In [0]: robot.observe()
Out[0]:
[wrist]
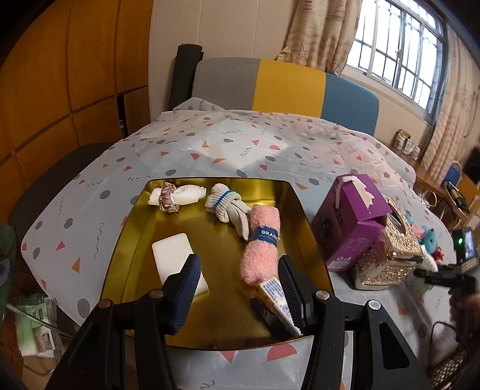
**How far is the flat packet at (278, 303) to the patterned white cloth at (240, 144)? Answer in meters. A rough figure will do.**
Around 0.47 meters.

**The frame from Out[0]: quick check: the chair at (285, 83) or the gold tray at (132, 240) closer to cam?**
The gold tray.

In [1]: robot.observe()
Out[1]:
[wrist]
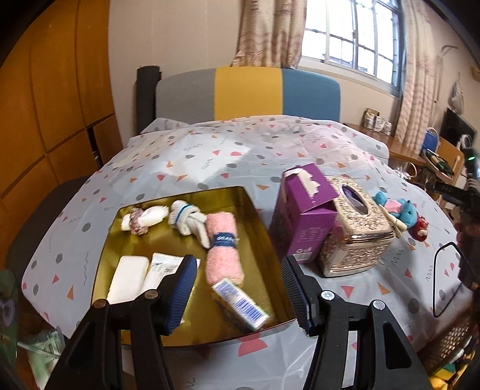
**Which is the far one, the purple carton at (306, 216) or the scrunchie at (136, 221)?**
The scrunchie.

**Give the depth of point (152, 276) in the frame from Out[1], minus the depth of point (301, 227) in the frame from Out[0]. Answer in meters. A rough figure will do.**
-0.05 meters.

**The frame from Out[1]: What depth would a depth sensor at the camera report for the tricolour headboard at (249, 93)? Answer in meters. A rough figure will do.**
Around 0.88 meters.

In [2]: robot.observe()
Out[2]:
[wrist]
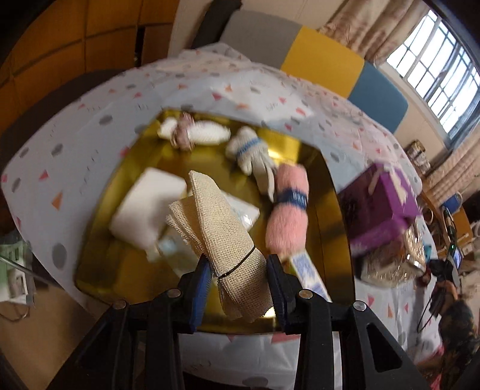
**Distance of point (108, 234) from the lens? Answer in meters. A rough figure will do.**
Around 0.16 meters.

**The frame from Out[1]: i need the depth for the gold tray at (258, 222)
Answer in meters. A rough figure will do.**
Around 0.31 meters.

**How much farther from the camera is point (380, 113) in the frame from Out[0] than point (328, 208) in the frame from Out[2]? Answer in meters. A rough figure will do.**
0.69 meters.

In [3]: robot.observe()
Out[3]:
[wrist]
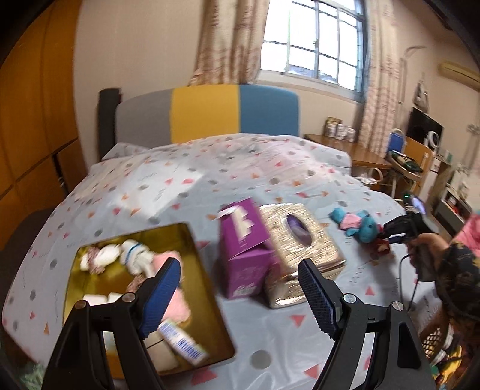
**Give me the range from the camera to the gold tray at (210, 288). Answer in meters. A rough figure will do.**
Around 0.27 meters.

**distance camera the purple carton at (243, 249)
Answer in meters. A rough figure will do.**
Around 0.23 meters.

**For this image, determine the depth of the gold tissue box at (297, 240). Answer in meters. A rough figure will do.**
Around 0.28 meters.

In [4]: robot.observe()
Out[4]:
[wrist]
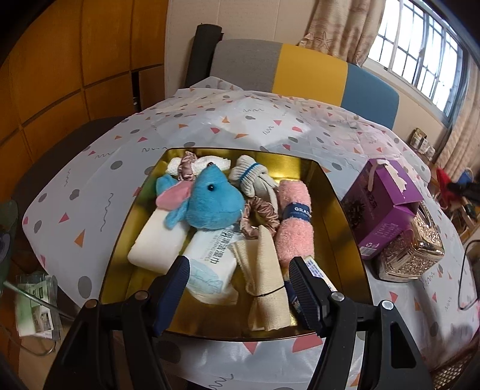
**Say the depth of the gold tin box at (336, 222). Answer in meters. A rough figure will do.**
Around 0.24 meters.

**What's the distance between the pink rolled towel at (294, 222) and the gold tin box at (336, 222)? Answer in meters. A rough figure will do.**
Around 0.08 meters.

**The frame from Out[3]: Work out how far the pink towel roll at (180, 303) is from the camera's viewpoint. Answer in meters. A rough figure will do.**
Around 0.25 meters.

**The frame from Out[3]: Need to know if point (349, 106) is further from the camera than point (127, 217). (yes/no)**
Yes.

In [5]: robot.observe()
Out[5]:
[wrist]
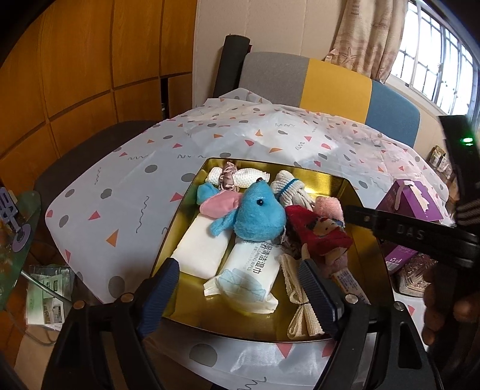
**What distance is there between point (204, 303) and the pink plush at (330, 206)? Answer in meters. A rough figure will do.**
Around 0.21 meters.

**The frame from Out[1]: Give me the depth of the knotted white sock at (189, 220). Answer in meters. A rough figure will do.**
Around 0.32 meters.

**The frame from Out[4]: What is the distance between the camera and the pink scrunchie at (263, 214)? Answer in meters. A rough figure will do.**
Around 0.24 meters.

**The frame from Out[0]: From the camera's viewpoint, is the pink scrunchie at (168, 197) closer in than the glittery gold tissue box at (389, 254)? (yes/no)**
No.

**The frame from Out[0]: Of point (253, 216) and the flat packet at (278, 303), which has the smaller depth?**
The flat packet at (278, 303).

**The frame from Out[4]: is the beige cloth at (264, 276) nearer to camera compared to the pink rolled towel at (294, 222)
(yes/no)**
Yes.

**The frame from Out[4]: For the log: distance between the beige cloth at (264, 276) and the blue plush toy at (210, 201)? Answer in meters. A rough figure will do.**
Around 0.09 meters.

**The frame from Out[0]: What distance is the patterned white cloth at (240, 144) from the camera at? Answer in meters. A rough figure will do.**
Around 0.54 meters.

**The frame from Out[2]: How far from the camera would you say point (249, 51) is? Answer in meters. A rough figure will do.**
Around 0.69 meters.

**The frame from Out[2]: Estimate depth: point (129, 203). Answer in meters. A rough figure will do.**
Around 0.18 meters.

